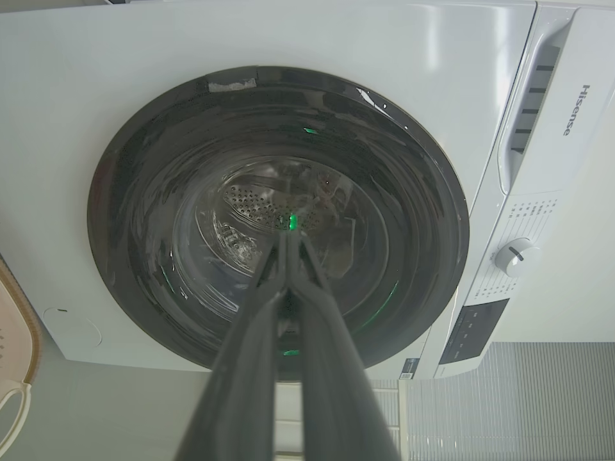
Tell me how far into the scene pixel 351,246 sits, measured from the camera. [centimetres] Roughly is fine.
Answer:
48 cm
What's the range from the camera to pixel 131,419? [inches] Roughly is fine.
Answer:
36 in
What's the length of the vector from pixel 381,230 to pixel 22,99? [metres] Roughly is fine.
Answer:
0.48 m
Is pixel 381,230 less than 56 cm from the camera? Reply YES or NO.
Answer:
YES
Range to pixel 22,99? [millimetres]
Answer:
351 mm
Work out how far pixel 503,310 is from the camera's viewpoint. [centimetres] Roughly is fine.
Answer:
57 cm
